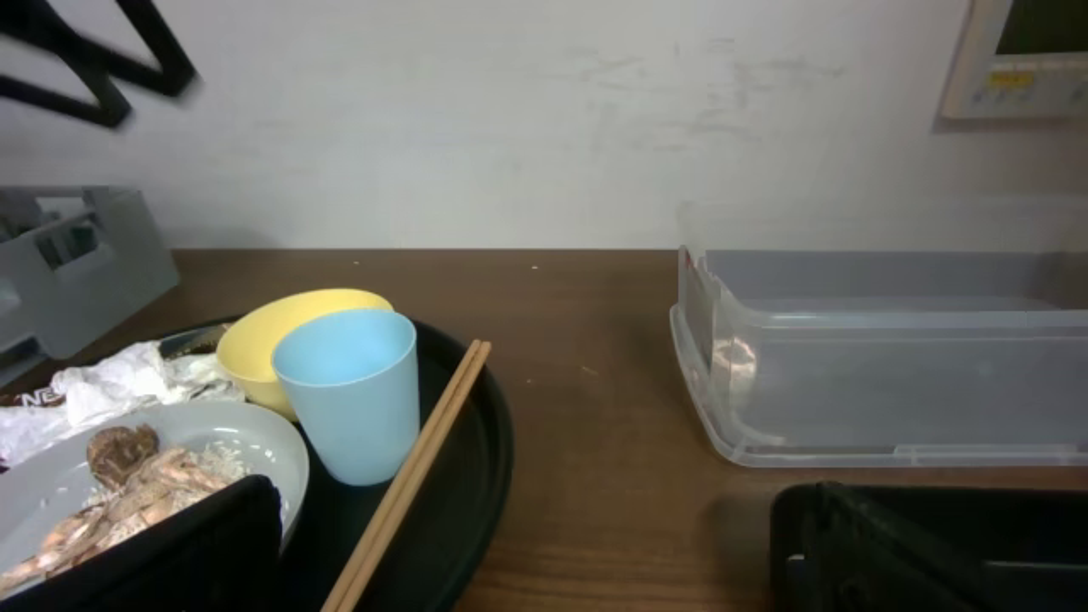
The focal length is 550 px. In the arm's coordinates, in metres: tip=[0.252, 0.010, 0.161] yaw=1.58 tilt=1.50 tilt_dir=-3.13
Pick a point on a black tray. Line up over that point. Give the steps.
Black tray: pixel (432, 558)
Where the gripper would land: below the image
Offset right in the image ≈ -0.061 m
Offset up in the image ≈ 0.117 m
Image right, in the arm's axes = (cos(yaw), sin(yaw)) = (cos(1.58), sin(1.58)) = (-0.009, 1.000)
Image up, in the arm's axes = (-sin(yaw), cos(yaw)) = (-1.000, -0.009)
Move = offset right · image right + offset up · image up = -0.061 · (-0.009, 1.000) + 0.117 · (-1.000, -0.009) = (-0.116, -0.062) m
Goal = tip + move = (0.252, 0.010) + (-0.116, -0.062) = (0.136, -0.052) m
Length of the move = √((-0.116)² + (-0.062)²) = 0.132 m
Already lined up (within 0.02 m)? 0.132 ≥ 0.02, so no
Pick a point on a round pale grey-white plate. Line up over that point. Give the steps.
Round pale grey-white plate: pixel (46, 487)
Where the gripper would land: below the image
Offset right in the image ≈ -0.296 m
Offset up in the image ≈ 0.162 m
Image right, in the arm's axes = (cos(yaw), sin(yaw)) = (cos(1.58), sin(1.58)) = (-0.009, 1.000)
Image up, in the arm's axes = (-sin(yaw), cos(yaw)) = (-1.000, -0.009)
Move = offset right · image right + offset up · image up = -0.296 · (-0.009, 1.000) + 0.162 · (-1.000, -0.009) = (-0.159, -0.297) m
Goal = tip + move = (0.252, 0.010) + (-0.159, -0.297) = (0.093, -0.287) m
Length of the move = √((-0.159)² + (-0.297)²) = 0.337 m
Already lined up (within 0.02 m)? 0.337 ≥ 0.02, so no
